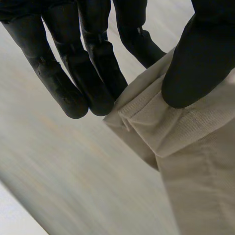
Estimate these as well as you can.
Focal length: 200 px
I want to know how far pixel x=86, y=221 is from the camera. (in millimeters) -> About 524 millimeters.
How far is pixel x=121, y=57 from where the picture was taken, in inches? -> About 21.6 inches.
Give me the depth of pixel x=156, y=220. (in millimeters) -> About 507 millimeters.
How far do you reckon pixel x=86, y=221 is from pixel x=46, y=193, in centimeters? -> About 13.3 centimeters.
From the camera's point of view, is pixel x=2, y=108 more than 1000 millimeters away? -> No.
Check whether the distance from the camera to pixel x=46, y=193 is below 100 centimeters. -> Yes.
